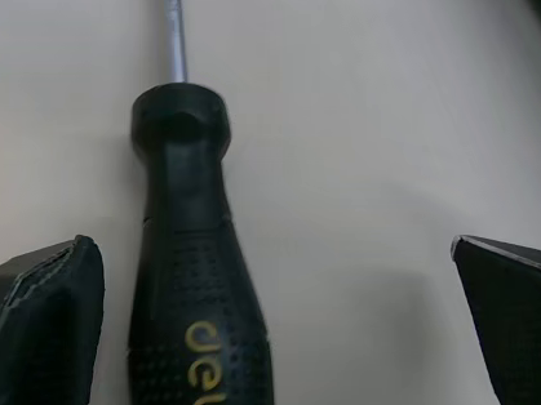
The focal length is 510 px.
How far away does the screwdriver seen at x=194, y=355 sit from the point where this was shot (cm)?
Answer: 7.7cm
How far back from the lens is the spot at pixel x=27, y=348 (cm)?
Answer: 6.1cm
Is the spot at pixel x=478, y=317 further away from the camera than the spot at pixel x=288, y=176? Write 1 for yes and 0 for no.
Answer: 0
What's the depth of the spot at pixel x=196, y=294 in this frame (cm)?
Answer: 8.2cm
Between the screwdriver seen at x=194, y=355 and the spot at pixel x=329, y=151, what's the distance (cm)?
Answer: 6.0cm
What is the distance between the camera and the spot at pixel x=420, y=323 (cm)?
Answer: 10.1cm
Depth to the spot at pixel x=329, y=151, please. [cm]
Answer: 11.8cm
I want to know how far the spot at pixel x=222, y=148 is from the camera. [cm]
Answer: 10.1cm
